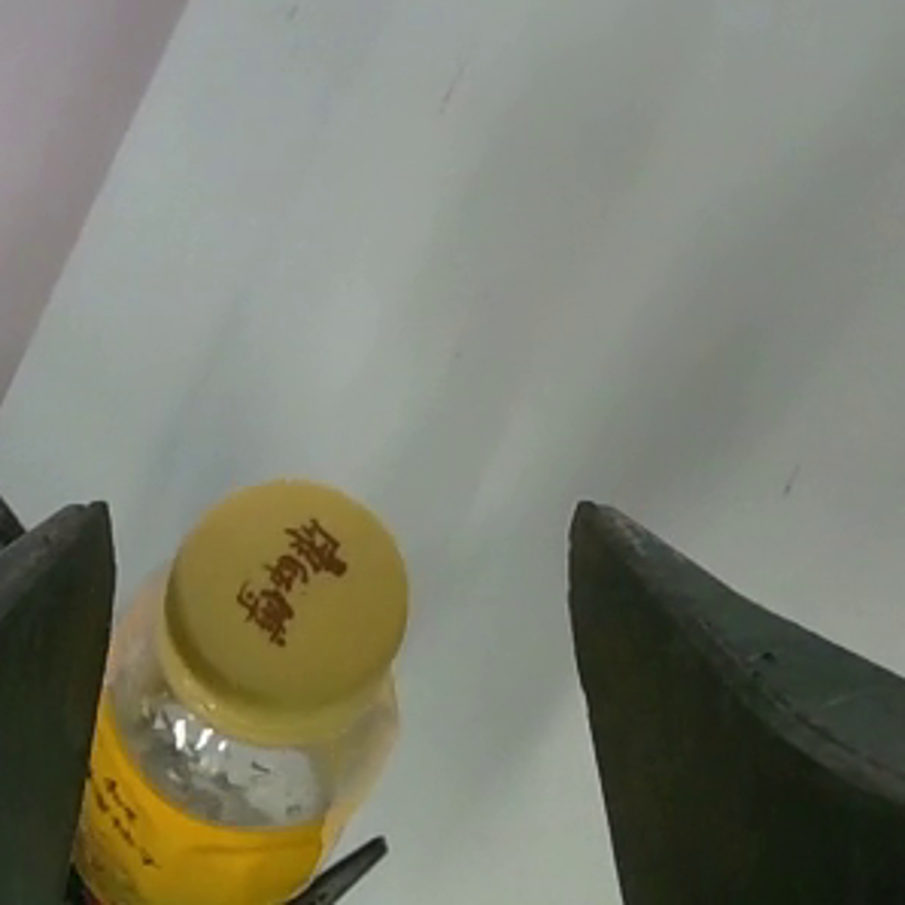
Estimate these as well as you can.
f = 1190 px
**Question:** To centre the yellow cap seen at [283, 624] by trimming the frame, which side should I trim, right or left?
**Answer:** right

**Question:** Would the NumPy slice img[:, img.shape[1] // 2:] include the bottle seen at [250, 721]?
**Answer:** no

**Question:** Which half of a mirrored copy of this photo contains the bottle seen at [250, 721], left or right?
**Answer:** right

